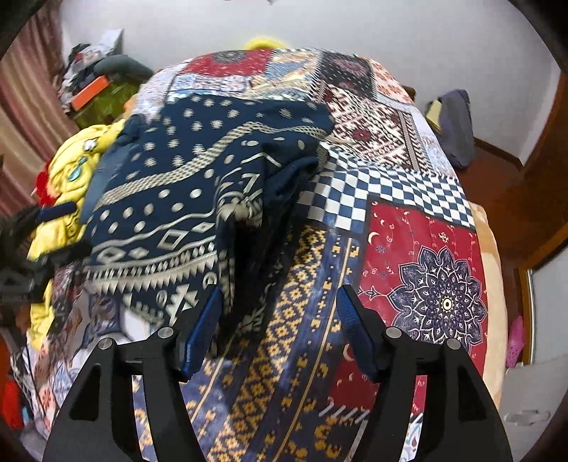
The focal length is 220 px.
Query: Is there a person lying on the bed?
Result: No, nobody is lying on the bed.
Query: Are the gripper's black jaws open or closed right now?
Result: The gripper jaws are open.
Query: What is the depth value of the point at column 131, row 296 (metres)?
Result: The point at column 131, row 296 lies at roughly 0.156 m from the camera.
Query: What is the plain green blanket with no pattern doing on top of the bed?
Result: The blanket bunched up on the bed is actually dark navy or black with a white pattern, not plain green.
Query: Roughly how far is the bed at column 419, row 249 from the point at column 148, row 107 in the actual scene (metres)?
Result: Between the bed at column 419, row 249 and the point at column 148, row 107, the distance is 0.611 m.
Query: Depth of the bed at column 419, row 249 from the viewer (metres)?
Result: From the viewpoint of this photo, the bed at column 419, row 249 is 0.182 m away.
